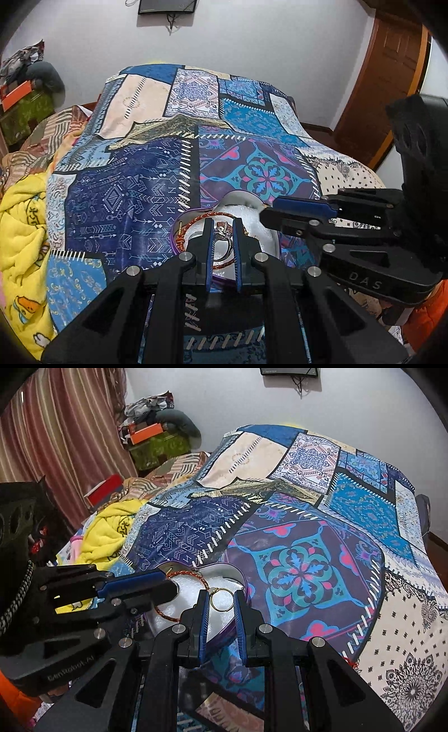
the surface at (165,645) z distance from camera ... 6.6cm
larger camera distance the surface at (184,599) or the surface at (299,506) ... The surface at (299,506)
the surface at (119,422) depth from viewpoint ... 127.6cm
more remote of the surface at (160,417) and the surface at (136,532) ... The surface at (160,417)
depth at the surface at (194,513) ... 25.2cm
